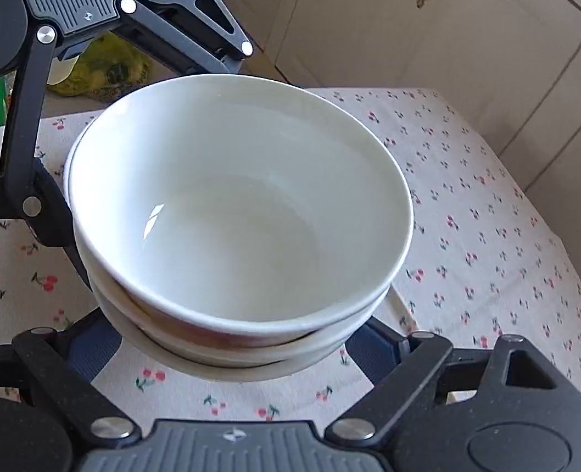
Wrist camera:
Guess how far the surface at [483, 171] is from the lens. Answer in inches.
The depth is 18.4 in.
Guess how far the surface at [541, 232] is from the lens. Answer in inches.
The depth is 17.2 in.
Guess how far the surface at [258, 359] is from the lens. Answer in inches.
The depth is 3.6 in.
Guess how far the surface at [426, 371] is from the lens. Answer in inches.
The depth is 3.1 in.
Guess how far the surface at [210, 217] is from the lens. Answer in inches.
The depth is 5.9 in.
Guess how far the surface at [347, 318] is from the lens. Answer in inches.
The depth is 3.9 in.
